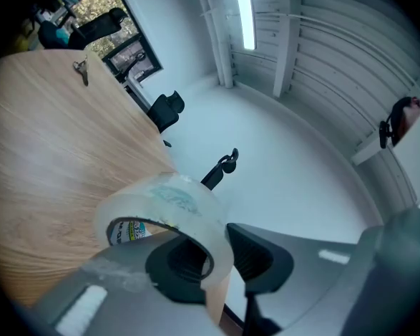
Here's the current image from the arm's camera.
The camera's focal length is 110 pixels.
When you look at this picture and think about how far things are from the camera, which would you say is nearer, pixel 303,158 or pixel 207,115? Pixel 303,158.
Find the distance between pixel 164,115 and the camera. Approx. 4.0 feet.
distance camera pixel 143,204 Approx. 0.2 feet.
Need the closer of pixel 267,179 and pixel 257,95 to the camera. Pixel 267,179.
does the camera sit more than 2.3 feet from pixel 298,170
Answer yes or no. Yes.
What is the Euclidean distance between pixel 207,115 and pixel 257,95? Approx. 3.5 feet.
